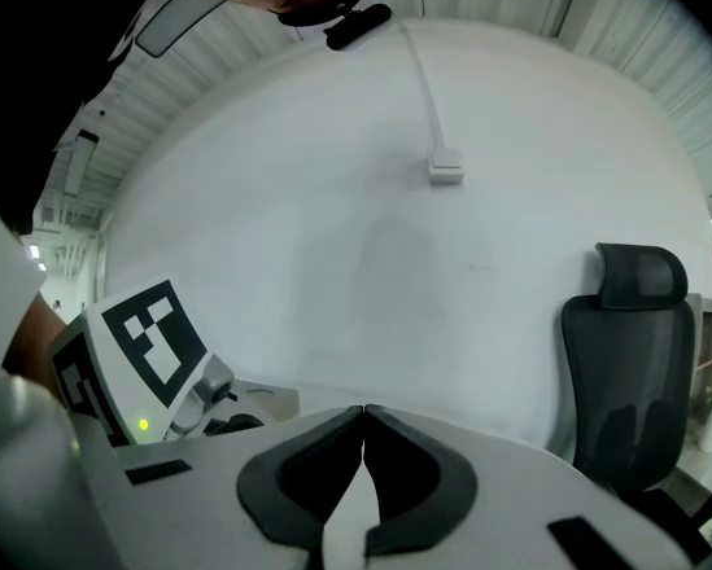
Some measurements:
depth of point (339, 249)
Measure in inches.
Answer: About 20.3 inches.
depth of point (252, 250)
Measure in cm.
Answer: Estimated at 60.1 centimeters.
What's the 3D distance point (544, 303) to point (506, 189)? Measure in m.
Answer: I get 0.308 meters.
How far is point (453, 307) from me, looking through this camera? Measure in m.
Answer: Point (453, 307) sits about 0.429 meters away.
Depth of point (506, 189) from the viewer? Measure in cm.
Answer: Estimated at 41.2 centimeters.
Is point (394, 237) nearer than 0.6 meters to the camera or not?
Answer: yep
